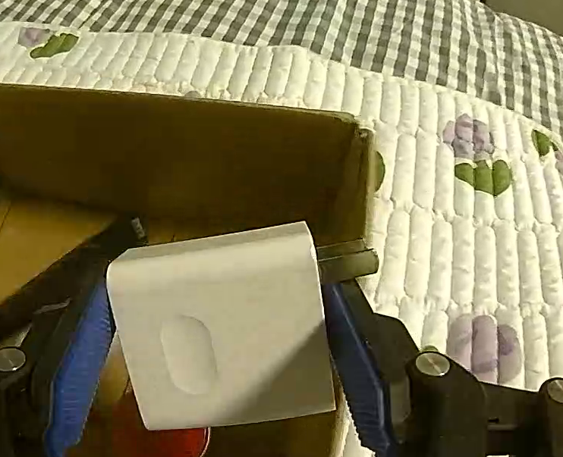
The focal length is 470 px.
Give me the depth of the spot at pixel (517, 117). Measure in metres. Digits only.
0.341
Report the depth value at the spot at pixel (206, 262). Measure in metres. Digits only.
0.105
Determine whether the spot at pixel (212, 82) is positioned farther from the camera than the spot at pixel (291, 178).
Yes.
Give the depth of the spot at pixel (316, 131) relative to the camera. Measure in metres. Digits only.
0.192
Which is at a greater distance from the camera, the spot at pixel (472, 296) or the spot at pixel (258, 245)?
spot at pixel (472, 296)
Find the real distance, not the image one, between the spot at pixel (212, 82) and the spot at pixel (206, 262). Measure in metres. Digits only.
0.257
